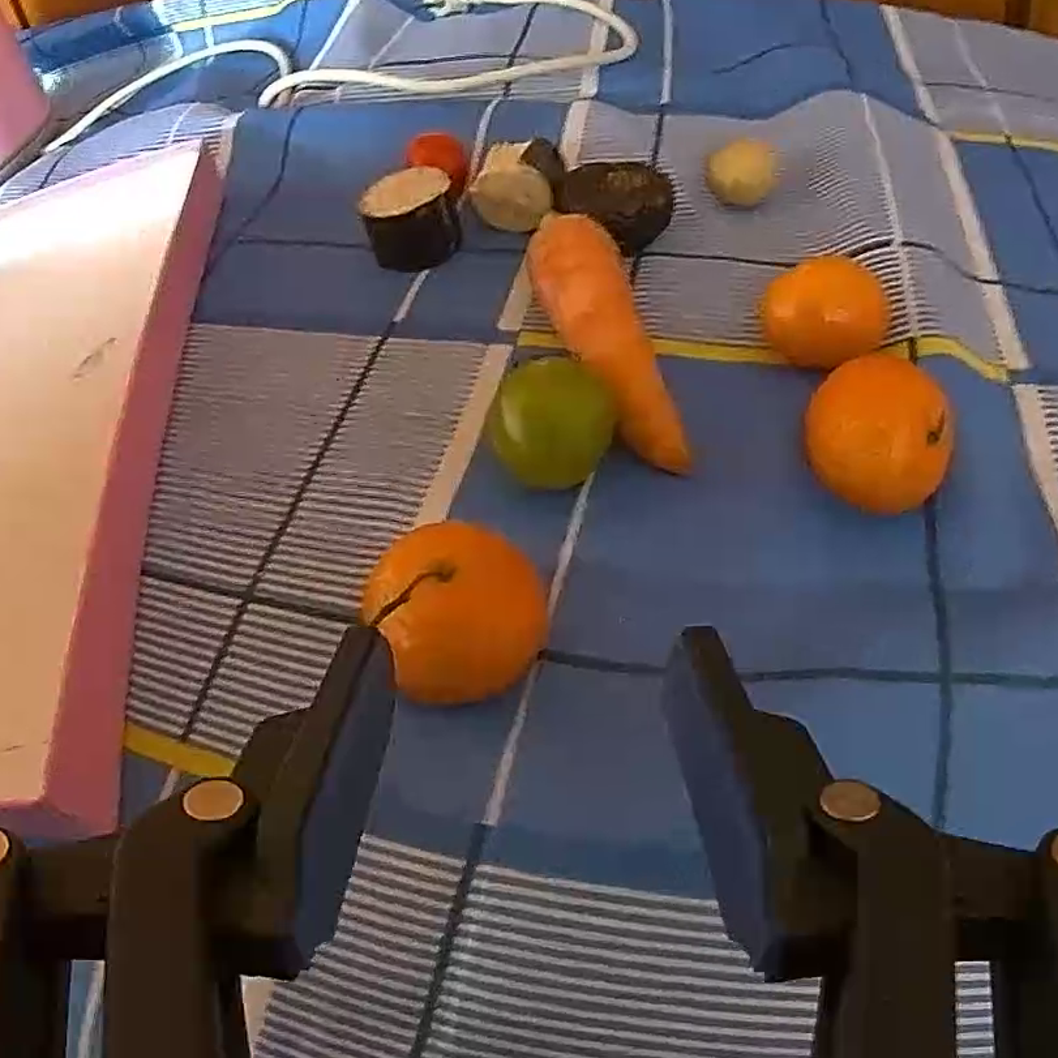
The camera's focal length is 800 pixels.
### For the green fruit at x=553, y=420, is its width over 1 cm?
Yes

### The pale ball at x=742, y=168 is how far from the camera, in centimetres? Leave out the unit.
27.7

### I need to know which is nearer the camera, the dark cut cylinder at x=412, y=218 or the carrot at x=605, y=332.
carrot

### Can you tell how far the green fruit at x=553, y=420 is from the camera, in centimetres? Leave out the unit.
19.8

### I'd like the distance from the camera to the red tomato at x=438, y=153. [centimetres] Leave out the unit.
30.8

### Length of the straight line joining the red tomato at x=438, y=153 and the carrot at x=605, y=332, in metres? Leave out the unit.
0.135

